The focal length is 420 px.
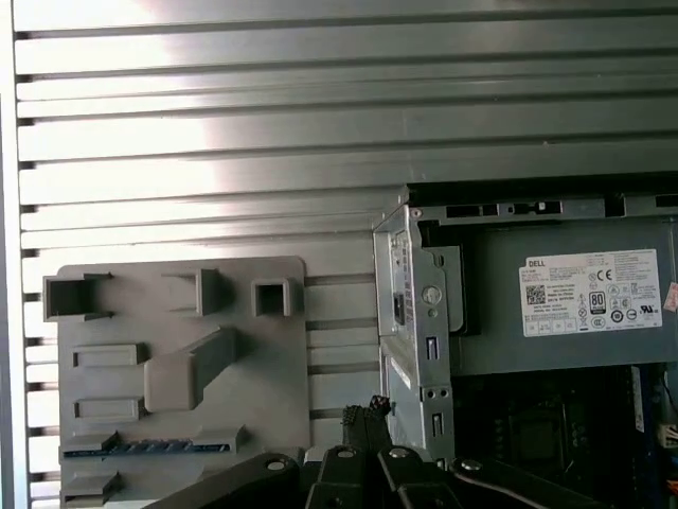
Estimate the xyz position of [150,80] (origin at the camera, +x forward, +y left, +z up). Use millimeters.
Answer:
(381, 171, 165)

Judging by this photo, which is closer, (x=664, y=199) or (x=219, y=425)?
(x=664, y=199)

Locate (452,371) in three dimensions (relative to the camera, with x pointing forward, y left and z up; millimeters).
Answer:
(222, -61, -59)

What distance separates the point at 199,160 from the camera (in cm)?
38.0

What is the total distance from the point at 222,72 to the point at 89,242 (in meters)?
0.196

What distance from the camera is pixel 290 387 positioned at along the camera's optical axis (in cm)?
37.0

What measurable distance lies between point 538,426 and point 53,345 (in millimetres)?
434

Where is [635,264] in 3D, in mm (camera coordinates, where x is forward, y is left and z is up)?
(227, -162, -2)

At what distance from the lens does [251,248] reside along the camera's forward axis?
0.378 m

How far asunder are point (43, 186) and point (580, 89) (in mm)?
502

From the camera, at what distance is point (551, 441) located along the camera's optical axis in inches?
14.18

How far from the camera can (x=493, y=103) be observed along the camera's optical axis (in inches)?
15.25

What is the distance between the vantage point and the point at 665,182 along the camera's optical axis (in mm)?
218

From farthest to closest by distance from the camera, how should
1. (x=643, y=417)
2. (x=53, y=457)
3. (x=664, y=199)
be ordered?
(x=53, y=457), (x=643, y=417), (x=664, y=199)

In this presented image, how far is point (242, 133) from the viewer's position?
0.382m

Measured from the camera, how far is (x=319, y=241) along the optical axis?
0.381 metres

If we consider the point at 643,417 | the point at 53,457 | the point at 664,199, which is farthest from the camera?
the point at 53,457

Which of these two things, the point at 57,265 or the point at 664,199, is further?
the point at 57,265

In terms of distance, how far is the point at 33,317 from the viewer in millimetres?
372

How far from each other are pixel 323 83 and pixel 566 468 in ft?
1.329

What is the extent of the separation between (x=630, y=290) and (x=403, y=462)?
0.189m

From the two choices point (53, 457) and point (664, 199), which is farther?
point (53, 457)

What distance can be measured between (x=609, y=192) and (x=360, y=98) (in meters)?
0.236
